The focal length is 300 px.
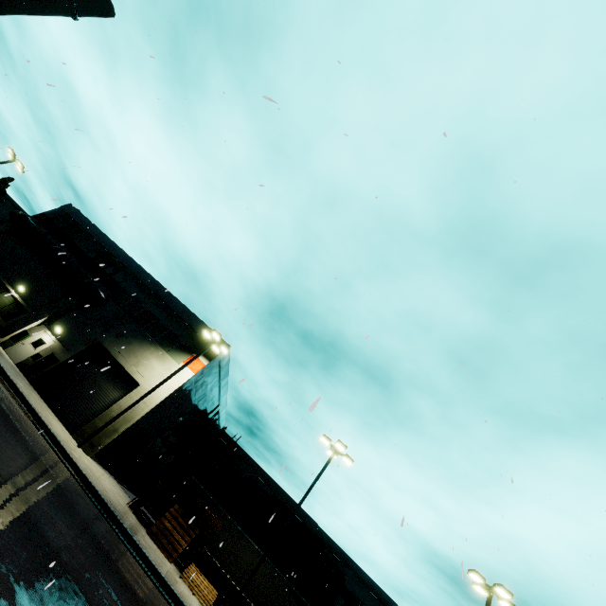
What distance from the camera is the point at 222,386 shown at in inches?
1132

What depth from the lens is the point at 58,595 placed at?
4.83 meters

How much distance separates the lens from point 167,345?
930 inches

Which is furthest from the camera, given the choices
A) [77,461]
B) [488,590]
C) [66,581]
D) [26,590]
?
[488,590]

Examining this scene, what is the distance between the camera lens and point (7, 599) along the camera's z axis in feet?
12.3

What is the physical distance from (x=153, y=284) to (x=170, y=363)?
7868 millimetres

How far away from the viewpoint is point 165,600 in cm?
1028

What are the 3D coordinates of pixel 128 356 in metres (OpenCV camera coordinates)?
(-12.84, 3.93, 22.27)

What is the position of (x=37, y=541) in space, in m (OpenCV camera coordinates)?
(-4.86, 4.36, 5.54)

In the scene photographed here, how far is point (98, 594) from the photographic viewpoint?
20.1ft

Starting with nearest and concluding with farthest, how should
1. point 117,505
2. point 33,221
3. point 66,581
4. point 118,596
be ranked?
point 66,581, point 118,596, point 117,505, point 33,221

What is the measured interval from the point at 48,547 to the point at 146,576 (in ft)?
22.3

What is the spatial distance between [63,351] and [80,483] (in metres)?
13.2

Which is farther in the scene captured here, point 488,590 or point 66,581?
point 488,590

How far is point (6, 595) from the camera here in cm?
380

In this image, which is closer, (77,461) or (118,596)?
(118,596)

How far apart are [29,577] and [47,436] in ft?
35.6

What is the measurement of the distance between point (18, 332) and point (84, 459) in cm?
1233

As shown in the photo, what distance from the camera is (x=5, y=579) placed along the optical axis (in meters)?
4.01

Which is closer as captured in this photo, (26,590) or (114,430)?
(26,590)

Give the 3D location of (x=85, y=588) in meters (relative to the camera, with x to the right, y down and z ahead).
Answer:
(-4.18, 5.49, 5.83)

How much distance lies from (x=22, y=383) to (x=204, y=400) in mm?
14049

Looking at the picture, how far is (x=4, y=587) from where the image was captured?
12.7 ft
